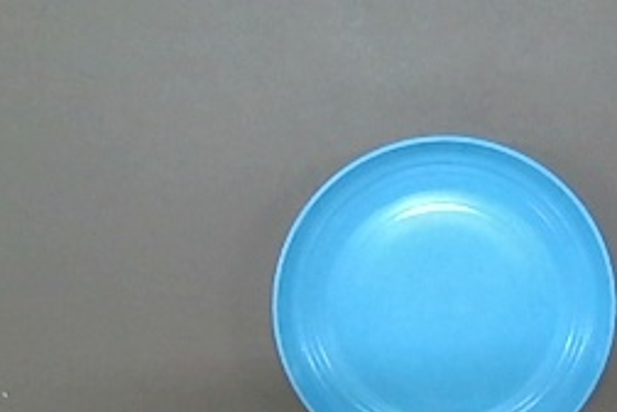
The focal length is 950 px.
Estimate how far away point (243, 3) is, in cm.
54.3
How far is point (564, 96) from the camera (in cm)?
55.2
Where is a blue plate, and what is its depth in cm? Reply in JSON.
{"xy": [444, 288], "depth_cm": 56.0}
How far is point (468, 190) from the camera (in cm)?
54.7
